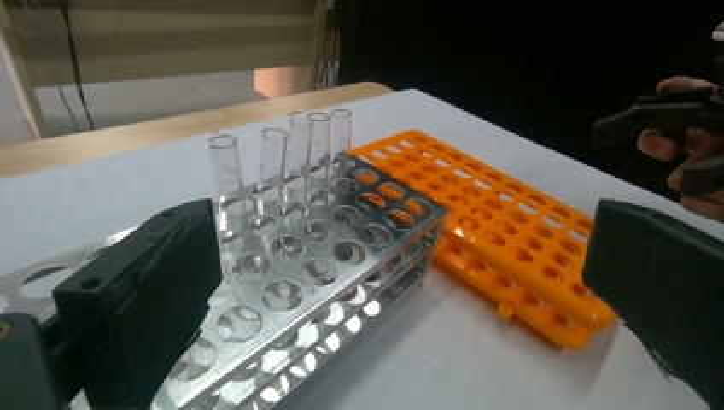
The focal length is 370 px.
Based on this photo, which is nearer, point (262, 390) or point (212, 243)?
point (212, 243)

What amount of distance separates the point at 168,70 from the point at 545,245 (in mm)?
1625

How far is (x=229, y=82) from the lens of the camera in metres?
2.411

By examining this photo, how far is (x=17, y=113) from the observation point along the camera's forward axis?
173.5 centimetres

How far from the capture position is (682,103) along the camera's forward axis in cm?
31.7

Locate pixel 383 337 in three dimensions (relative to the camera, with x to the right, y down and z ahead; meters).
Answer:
(0.016, 0.089, 0.247)

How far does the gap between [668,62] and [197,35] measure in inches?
61.76

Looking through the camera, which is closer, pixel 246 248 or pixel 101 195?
pixel 246 248

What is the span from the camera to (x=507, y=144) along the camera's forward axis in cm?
55.2

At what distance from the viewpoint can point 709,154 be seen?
31.6 centimetres

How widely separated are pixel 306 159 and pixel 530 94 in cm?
111.1

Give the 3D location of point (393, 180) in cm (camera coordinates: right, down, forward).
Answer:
(2.5, -1.8, 27.2)

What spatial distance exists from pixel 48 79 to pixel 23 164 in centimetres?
118.5

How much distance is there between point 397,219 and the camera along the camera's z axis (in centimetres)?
23.5

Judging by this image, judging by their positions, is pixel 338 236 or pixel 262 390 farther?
pixel 338 236

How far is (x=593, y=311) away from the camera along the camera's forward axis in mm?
229

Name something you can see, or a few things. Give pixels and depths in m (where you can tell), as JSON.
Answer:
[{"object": "tubes", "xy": [291, 161]}, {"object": "metal rack", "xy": [325, 282], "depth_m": 0.183}, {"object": "orange rack", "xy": [487, 212], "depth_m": 0.304}]

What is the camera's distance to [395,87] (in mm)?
1547
